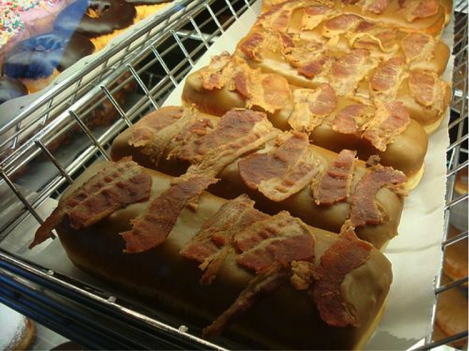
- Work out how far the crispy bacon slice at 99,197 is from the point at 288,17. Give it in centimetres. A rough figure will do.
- about 20 cm
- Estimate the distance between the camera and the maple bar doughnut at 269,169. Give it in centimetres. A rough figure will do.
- about 35 cm
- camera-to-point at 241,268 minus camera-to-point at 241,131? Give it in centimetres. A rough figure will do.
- about -7 cm
